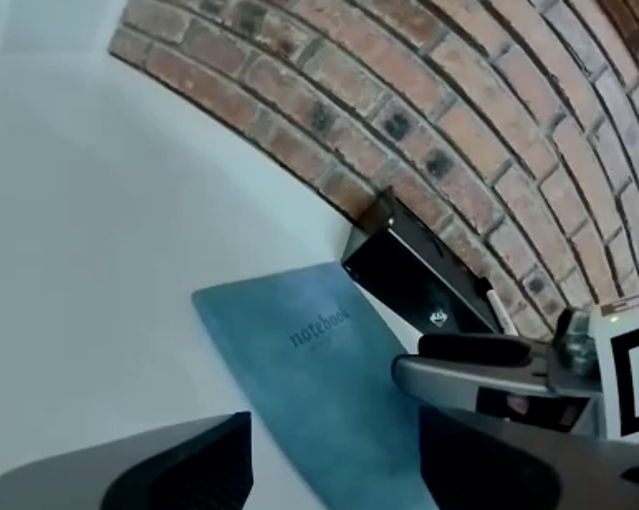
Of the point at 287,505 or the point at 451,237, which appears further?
the point at 451,237

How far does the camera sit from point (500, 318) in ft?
0.929

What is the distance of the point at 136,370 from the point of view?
96mm

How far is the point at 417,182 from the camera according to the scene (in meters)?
0.343

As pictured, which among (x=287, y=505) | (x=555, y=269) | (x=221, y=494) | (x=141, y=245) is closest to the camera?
(x=221, y=494)

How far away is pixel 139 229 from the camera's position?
15.1 centimetres

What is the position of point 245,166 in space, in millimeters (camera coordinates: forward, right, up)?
(302, -90, 110)

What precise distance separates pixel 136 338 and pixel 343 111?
340mm

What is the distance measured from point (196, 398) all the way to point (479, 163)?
1.325 feet

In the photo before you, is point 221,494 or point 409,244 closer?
point 221,494

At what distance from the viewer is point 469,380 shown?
118 mm

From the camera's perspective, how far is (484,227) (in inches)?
13.63

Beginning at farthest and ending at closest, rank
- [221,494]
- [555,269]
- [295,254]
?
1. [555,269]
2. [295,254]
3. [221,494]

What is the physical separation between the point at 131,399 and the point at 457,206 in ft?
1.343

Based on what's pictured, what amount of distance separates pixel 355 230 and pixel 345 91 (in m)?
0.187

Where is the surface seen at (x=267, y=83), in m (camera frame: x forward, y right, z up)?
(0.321, -0.074, 0.240)

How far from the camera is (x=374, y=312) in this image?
0.814 feet

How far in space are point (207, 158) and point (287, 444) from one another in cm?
27.8

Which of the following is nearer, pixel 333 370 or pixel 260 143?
pixel 333 370

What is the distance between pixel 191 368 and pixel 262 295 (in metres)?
0.073

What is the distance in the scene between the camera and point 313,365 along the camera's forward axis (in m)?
0.157

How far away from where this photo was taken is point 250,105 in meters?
0.338

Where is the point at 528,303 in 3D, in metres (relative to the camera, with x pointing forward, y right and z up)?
(0.381, 0.398, -0.082)
